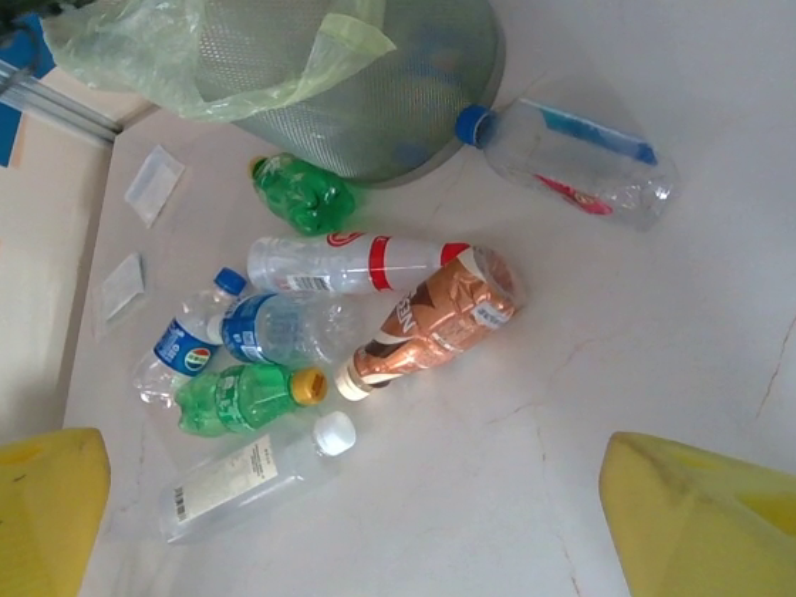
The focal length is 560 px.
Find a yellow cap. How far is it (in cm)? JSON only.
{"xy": [307, 383], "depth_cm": 45.5}
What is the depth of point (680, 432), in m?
0.321
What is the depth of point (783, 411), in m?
0.296
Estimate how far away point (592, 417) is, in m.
0.353
